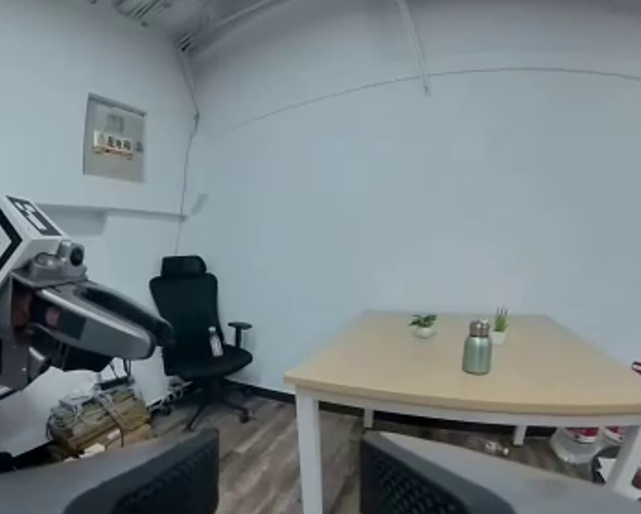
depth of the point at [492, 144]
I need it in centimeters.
147.8 cm
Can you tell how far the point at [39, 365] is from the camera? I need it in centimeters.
16.3 cm
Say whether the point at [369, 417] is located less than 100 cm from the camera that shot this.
no
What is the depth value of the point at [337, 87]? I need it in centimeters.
182.9 cm
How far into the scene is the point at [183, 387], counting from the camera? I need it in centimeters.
197.9 cm
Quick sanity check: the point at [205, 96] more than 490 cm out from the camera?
no
